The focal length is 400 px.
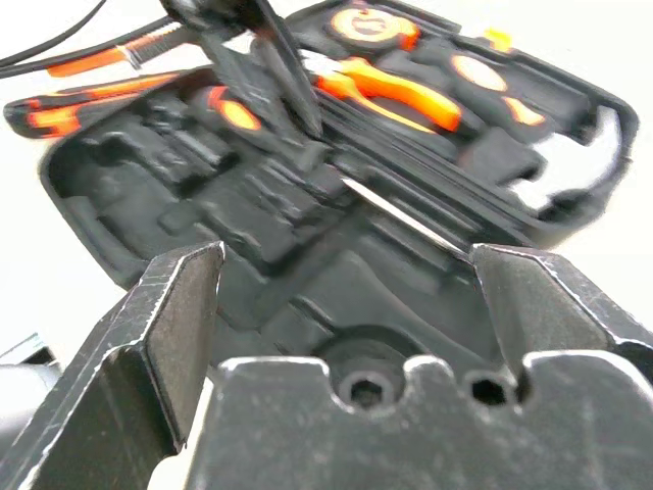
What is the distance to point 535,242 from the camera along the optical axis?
0.193 meters

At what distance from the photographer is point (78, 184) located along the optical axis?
0.725 feet

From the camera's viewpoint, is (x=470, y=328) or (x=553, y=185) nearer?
(x=470, y=328)

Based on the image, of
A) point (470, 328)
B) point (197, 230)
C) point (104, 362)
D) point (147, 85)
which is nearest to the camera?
point (104, 362)

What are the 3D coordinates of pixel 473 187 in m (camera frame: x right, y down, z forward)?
(0.078, -0.029, 0.209)

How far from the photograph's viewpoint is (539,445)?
0.130 feet

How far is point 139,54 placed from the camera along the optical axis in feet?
0.706

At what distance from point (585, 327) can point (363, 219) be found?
161 millimetres

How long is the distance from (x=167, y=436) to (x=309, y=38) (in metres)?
0.288

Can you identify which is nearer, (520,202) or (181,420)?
(181,420)

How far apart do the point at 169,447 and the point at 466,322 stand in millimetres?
151

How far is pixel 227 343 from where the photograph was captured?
0.163 meters

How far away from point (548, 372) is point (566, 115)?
0.257 m

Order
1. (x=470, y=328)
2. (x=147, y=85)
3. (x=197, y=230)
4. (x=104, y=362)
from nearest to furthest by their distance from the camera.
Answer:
(x=104, y=362) < (x=470, y=328) < (x=197, y=230) < (x=147, y=85)

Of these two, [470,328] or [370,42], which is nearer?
[470,328]

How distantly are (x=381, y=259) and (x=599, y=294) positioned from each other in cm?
14.1

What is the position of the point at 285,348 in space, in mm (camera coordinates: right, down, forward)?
(-15, 43, 166)

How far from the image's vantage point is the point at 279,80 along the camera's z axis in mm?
215

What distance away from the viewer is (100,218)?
20.1cm

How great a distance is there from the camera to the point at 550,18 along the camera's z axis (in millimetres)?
337

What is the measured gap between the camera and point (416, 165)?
8.50 inches

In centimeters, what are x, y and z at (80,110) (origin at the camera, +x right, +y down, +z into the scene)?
(-15.4, -8.4, 25.6)
